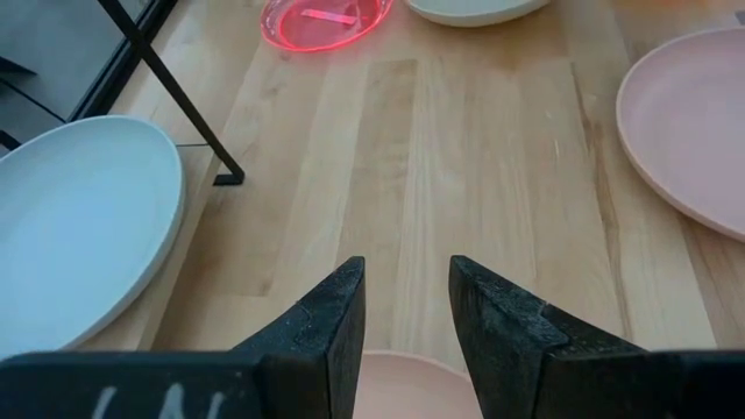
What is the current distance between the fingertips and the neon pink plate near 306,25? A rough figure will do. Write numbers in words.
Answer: forty-one centimetres
